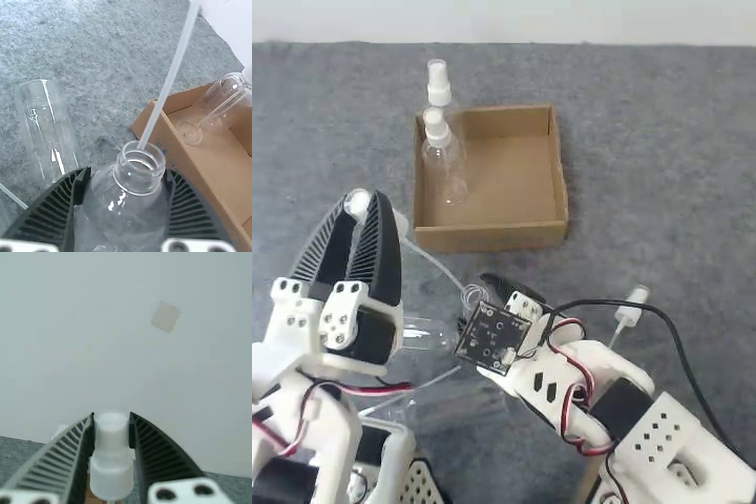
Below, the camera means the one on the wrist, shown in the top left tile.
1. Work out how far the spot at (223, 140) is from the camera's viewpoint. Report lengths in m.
The camera is 0.320 m from the spot at (223, 140).
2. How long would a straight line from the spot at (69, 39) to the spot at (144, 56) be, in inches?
4.4 in or so.
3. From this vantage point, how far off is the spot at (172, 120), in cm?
That's 30.1 cm.
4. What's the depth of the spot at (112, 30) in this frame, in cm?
That's 35.5 cm.
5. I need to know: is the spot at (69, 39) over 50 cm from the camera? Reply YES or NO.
NO
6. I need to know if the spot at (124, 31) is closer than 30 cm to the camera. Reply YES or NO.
NO
